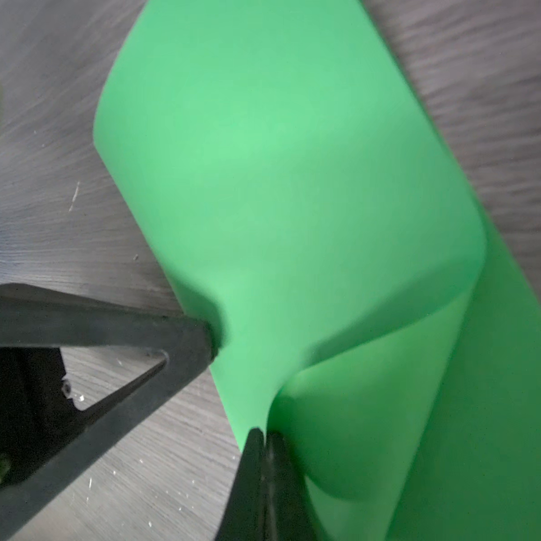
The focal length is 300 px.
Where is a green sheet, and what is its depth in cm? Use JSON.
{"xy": [319, 231], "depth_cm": 7.8}
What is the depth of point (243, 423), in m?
0.108
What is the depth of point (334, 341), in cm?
8.1
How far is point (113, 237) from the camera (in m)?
0.143
